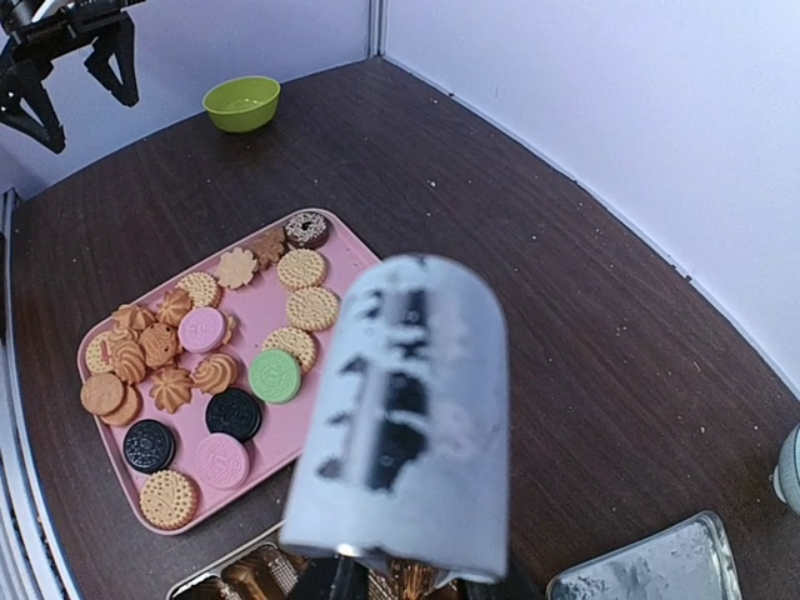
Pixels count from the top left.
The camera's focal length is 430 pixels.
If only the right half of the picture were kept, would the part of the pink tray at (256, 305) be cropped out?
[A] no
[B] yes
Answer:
B
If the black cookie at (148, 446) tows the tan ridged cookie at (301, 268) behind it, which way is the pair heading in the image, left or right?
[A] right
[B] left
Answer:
B
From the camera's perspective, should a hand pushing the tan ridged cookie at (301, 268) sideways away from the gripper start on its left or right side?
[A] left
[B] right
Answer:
B
